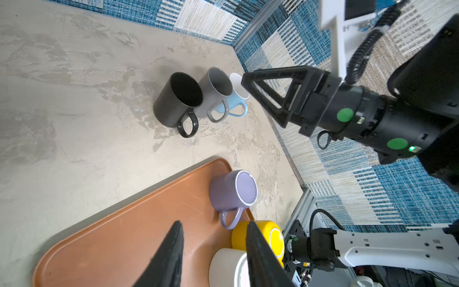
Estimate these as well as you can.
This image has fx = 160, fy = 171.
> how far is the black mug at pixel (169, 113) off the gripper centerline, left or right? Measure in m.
From here, 0.11 meters to the left.
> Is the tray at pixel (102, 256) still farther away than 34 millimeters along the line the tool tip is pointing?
Yes.
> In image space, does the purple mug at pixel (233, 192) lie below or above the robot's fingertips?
In the shot, the purple mug at pixel (233, 192) is above the robot's fingertips.
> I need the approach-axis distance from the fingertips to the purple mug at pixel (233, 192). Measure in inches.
Approx. 8 inches.
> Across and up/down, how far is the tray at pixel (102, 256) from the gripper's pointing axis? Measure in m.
The in-plane displacement from the gripper axis to the tray at pixel (102, 256) amounts to 0.17 meters to the left and 0.17 meters down.
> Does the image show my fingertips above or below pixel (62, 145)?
In the image, the fingertips are below pixel (62, 145).
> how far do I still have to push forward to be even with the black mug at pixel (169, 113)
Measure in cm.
I'd say 28 centimeters.
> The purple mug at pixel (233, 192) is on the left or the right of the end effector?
right
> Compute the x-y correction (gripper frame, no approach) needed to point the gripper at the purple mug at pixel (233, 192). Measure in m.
In the gripper's frame, pointing the fingers straight at the purple mug at pixel (233, 192) calls for a shift of 0.03 meters to the right and 0.16 meters down.
